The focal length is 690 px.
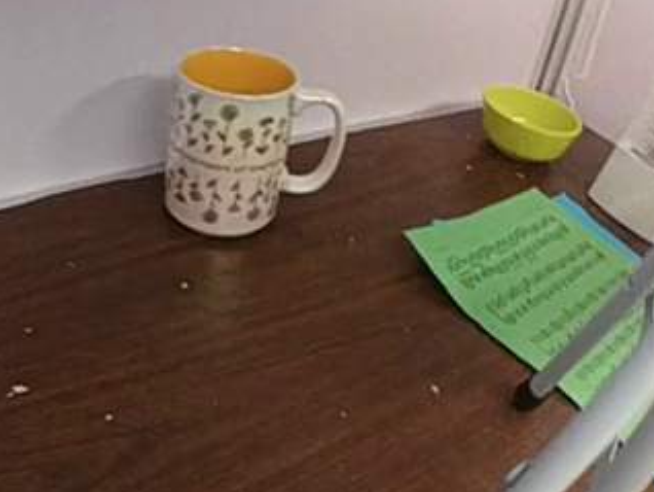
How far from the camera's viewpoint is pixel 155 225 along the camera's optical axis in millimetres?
507

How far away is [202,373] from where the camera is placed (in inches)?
15.83

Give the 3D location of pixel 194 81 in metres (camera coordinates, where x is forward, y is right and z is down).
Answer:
(0.488, -0.096, -0.120)

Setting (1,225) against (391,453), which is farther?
(1,225)

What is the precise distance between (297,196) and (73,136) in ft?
0.63

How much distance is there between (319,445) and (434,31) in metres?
0.52

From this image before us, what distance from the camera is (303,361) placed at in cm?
42.6

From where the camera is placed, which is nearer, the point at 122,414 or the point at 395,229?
the point at 122,414

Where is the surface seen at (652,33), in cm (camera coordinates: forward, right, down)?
(80.8, 42.8, -27.0)

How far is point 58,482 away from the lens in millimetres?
320

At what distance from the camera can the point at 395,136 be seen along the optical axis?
0.70 m

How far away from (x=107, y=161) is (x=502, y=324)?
1.132 ft

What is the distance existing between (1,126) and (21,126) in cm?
1.7

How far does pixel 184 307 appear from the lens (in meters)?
0.44

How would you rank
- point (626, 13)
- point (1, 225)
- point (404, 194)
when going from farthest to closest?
point (626, 13)
point (404, 194)
point (1, 225)

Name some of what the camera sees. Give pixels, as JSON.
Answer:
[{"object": "small green bowl", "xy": [531, 122]}]

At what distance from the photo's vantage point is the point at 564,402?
1.450 feet

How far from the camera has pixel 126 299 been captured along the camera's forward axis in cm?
43.7
